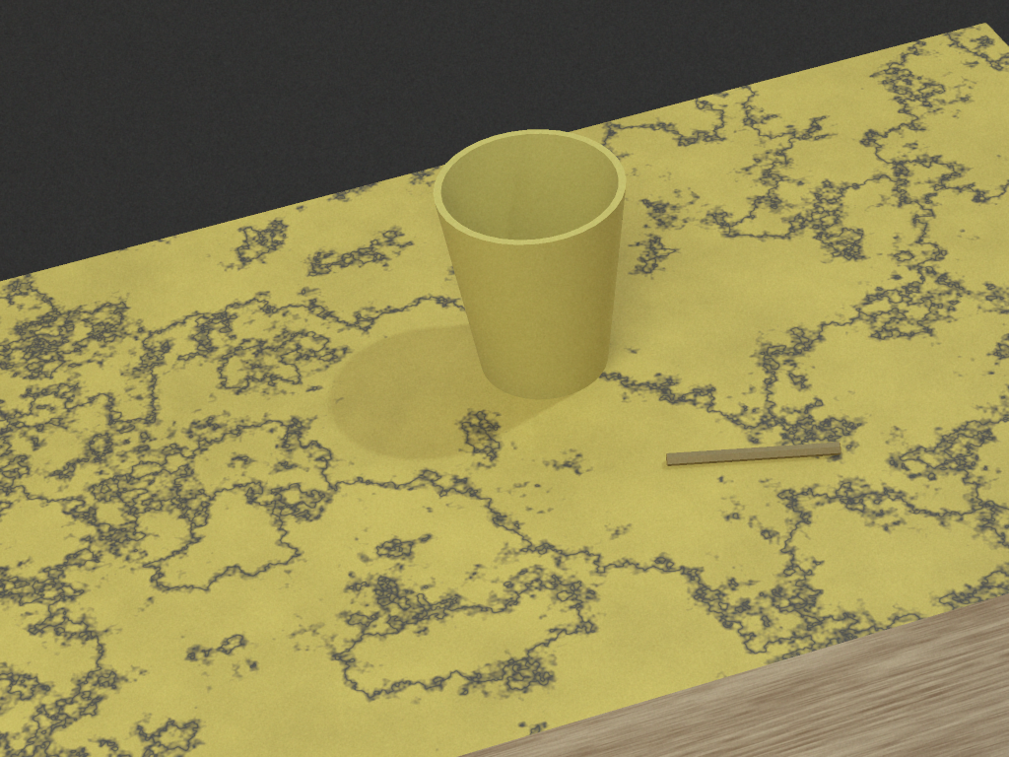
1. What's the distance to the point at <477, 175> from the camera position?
Around 38.7 in
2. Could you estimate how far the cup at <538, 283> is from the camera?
Around 37.1 in
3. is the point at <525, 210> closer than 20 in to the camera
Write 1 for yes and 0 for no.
0
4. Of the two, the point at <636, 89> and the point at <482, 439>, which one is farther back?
The point at <636, 89>
